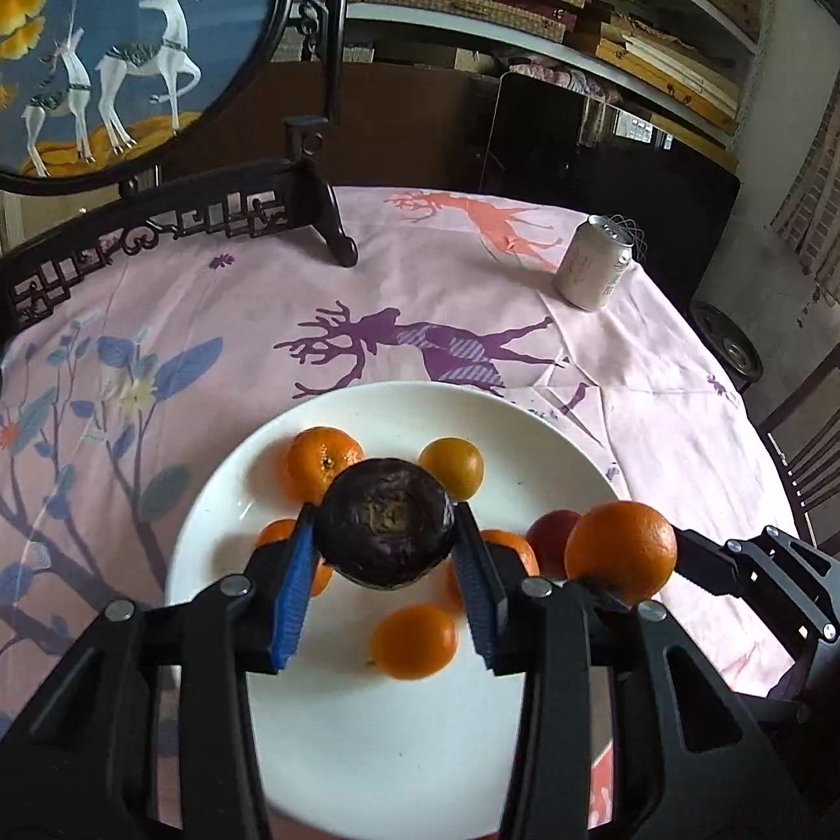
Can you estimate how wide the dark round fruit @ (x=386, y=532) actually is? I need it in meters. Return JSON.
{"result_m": 0.039}

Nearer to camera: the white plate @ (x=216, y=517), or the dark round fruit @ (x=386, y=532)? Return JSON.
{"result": "dark round fruit"}

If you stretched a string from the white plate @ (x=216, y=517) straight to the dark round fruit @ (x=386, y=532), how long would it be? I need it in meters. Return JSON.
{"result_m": 0.113}

